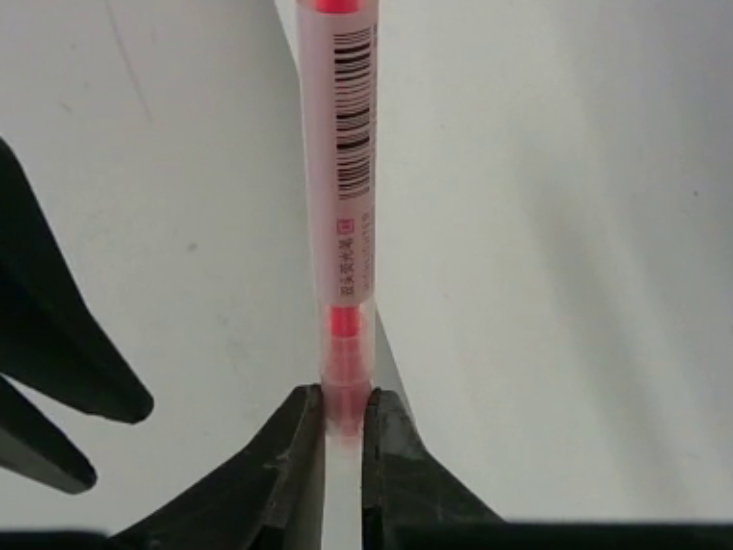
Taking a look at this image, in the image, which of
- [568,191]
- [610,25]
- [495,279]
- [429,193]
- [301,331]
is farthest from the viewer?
[301,331]

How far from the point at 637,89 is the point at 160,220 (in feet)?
1.819

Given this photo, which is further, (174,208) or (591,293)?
(174,208)

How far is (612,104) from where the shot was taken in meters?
0.245

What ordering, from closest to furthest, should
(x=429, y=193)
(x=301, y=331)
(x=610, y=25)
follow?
(x=610, y=25), (x=429, y=193), (x=301, y=331)

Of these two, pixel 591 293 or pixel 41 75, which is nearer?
pixel 591 293

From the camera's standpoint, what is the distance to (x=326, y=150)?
0.097m

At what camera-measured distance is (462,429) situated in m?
0.504

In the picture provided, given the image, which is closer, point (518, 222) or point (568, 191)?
point (568, 191)

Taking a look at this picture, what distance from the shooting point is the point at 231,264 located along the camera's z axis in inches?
27.90

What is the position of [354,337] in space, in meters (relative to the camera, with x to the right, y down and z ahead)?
(-0.002, 0.010, 0.122)

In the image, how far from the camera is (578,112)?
26.7 cm

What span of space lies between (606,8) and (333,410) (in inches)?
6.51

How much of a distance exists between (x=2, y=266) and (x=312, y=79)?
0.366 ft

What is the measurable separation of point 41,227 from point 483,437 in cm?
34.5

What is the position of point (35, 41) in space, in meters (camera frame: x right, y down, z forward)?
(-0.320, -0.225, 0.741)

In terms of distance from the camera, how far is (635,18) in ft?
0.730

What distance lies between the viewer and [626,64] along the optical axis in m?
0.233

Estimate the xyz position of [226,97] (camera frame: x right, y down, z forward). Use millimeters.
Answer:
(-137, -173, 747)

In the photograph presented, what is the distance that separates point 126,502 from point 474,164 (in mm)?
462

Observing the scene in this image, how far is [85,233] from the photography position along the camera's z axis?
0.703m

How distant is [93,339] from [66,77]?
0.637 metres

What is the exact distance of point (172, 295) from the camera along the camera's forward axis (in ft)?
2.285
